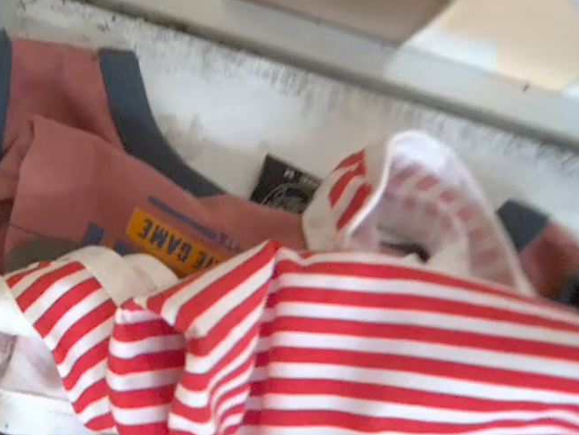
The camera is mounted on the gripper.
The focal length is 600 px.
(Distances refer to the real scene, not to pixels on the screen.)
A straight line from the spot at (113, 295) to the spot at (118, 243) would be 4.1 centimetres long.
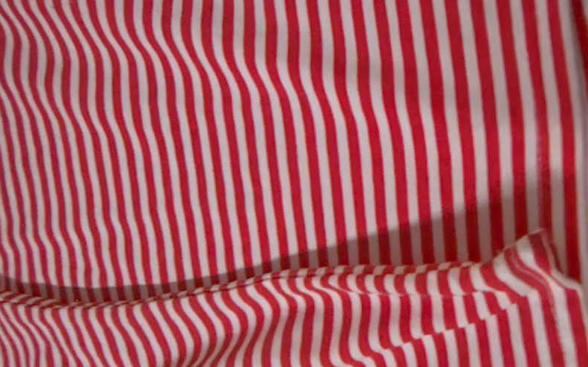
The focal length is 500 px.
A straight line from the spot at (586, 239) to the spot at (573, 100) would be 4.6 centimetres long.
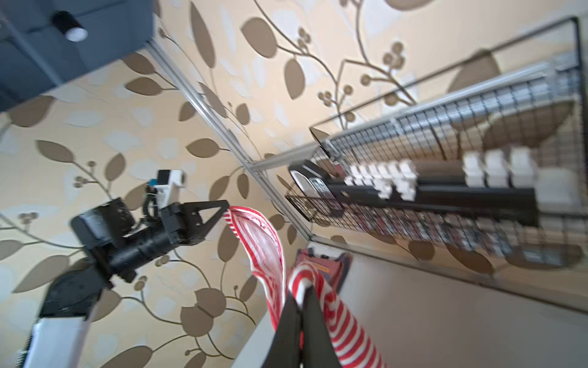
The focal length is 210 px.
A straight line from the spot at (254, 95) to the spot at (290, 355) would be 57.2 centimetres long.
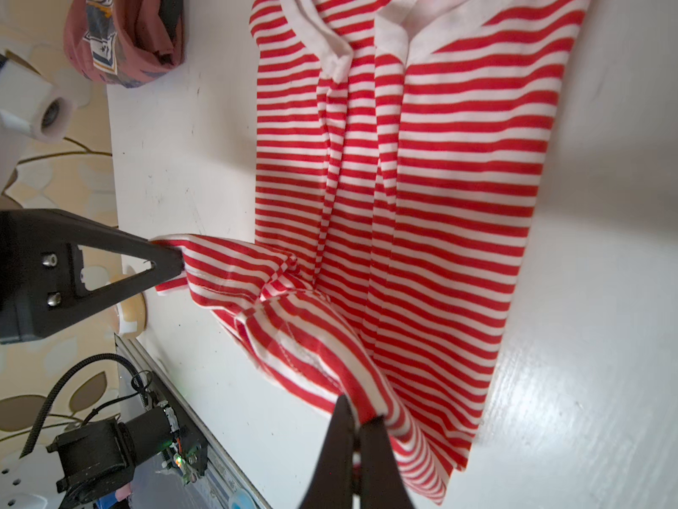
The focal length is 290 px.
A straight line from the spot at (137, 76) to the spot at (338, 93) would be 29.9 centimetres long.
